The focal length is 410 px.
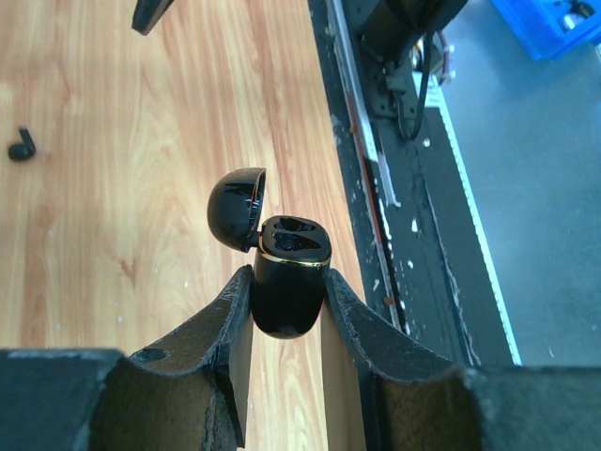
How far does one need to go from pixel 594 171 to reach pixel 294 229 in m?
0.62

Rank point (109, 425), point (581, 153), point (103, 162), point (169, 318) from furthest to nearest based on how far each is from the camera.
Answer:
point (581, 153) → point (103, 162) → point (169, 318) → point (109, 425)

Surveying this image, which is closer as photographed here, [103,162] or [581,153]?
[103,162]

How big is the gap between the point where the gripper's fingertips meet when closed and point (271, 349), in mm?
200

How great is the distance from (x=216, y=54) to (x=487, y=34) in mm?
419

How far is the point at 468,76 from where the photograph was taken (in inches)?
21.49

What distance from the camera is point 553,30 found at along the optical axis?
568 millimetres

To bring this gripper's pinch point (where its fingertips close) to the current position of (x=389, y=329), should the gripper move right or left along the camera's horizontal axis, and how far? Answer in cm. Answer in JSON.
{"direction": "right", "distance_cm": 2.5}

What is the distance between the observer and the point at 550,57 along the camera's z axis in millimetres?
610

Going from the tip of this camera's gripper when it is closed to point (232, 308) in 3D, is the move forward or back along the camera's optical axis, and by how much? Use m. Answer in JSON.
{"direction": "back", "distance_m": 0.046}

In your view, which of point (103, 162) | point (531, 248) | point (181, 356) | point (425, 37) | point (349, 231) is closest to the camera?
point (181, 356)

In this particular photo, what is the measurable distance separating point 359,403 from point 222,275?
0.902 ft

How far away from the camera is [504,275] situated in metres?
0.45

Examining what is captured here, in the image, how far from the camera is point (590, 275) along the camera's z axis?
1.646ft

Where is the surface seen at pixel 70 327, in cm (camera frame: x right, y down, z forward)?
(-16.3, 7.2, 28.3)

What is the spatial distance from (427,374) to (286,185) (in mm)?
328

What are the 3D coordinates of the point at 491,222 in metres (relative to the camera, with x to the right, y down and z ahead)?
(0.219, -0.004, 0.469)

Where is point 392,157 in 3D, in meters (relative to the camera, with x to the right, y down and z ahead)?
(0.101, -0.075, 0.449)

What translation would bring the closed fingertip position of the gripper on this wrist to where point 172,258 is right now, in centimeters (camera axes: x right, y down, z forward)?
(-9.9, 0.8, 17.6)

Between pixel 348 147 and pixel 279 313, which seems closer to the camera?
pixel 279 313

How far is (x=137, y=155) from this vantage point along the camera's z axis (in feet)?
1.13

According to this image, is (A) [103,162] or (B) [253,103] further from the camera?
(B) [253,103]

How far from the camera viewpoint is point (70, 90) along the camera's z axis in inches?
13.41

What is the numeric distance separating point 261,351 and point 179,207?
13.8 centimetres

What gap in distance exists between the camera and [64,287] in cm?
28.9

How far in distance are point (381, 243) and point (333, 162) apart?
9.7 cm

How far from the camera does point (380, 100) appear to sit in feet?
1.52
